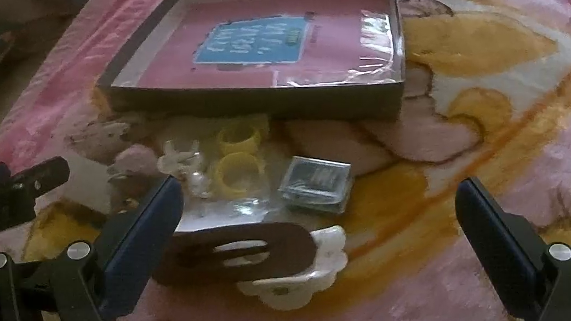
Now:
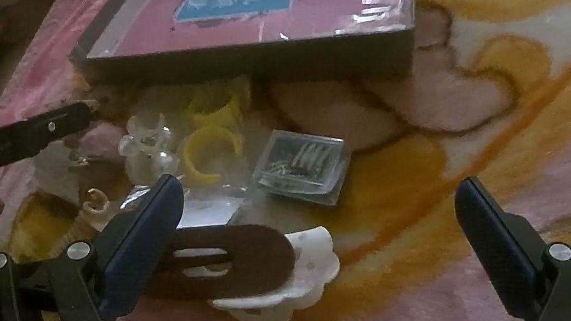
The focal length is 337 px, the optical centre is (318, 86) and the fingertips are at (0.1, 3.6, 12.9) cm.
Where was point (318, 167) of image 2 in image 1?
[330, 184]
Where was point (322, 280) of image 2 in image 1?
[335, 269]
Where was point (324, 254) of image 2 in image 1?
[338, 247]
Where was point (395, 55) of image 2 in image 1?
[386, 103]
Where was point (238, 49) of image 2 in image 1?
[256, 92]
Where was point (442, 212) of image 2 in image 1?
[426, 219]
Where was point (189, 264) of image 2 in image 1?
[229, 256]
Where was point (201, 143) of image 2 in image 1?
[231, 165]
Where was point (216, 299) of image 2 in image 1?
[253, 281]
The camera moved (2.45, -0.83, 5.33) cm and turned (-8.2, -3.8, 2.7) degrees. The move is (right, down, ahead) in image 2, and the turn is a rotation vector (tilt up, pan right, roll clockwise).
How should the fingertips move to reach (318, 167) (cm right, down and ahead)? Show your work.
Match in image 1: (330, 184)
Lens distortion: small
Without the rotation = (330, 184) rotated by (8.2, 3.8, -2.7) degrees = (355, 133)
Disparity in x = 355 - 318 = 37 px
Pixels from centre = 355 - 318 = 37 px
Depth = (focal length · move right - pixels from centre · move ahead) / disparity = (337 · 2.45 - 37 · 5.33) / 37 = (825.65 - 197.21) / 37 = 628.44 / 37 = 17.0 cm
Right of the camera = (x - centre x) · depth / focal length = (318 - 318) · 17.0 / 337 = 0.0 cm
Down from the camera = (y - centre y) · depth / focal length = (167 - 86) · 17.0 / 337 = 4.1 cm
Offset = (right, down, depth) - fingertips = (0.0, 4.1, 17.0) - (0.1, 3.6, 12.9) = (-0.1, 0.5, 4.1) cm
Is that point where the fingertips would close? no
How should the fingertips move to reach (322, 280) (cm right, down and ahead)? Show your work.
Match in image 1: (335, 269)
Lens distortion: large, but it mostly cancels out here
Without the rotation = (335, 269) rotated by (8.2, 3.8, -2.7) degrees = (363, 210)
Disparity in y = 210 - 280 = -70 px
Pixels from centre = 210 - 86 = 124 px
Depth = (focal length · move down - pixels from centre · move ahead) / disparity = (337 · (-0.83) - 124 · 5.33) / (-70) = (-279.71 - 660.92) / (-70) = -940.63 / (-70) = 13.4 cm
Right of the camera ≈ 0.2 cm
Down from the camera ≈ 8.8 cm
Offset = (right, down, depth) - fingertips = (0.2, 8.8, 13.4) - (0.1, 3.6, 12.9) = (0.1, 5.2, 0.5) cm
Is that point where the fingertips would close? no
